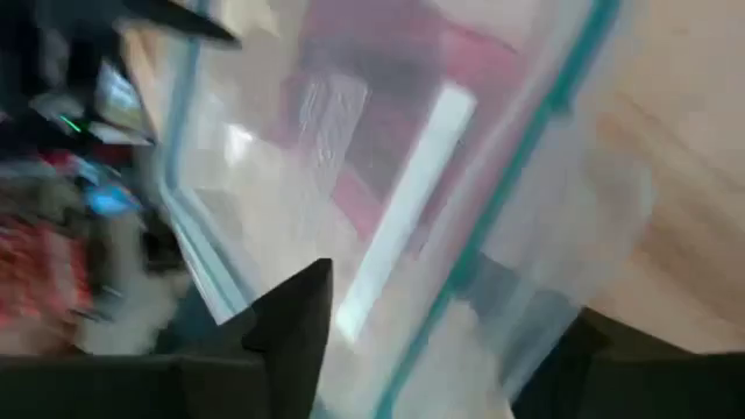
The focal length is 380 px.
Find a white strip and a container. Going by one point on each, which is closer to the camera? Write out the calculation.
White strip: pixel (451, 114), depth ≈ 17.8 cm
Container: pixel (378, 149), depth ≈ 20.7 cm
Comparison: 17.8 < 20.7
Closer to the camera: white strip
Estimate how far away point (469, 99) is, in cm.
17.1
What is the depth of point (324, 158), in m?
0.237
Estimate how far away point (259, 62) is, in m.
0.275
